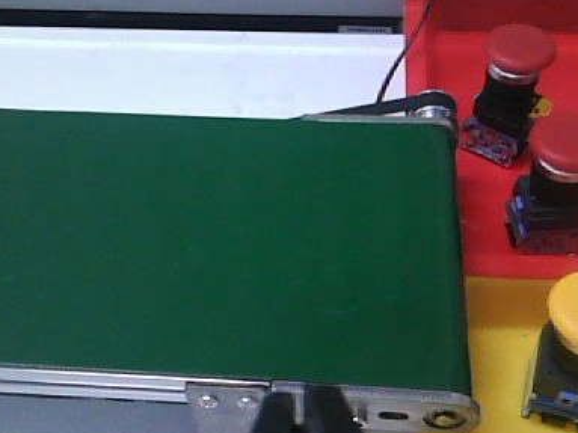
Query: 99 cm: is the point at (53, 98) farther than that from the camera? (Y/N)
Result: N.
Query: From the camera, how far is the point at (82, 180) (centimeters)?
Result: Around 36.0 cm.
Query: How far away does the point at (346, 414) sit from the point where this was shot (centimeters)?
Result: Around 10.1 cm.
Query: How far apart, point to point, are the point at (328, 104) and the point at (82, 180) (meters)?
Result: Around 0.194 m.
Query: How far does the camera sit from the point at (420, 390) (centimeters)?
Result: Around 28.0 cm.
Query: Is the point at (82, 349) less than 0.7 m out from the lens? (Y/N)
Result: Y.
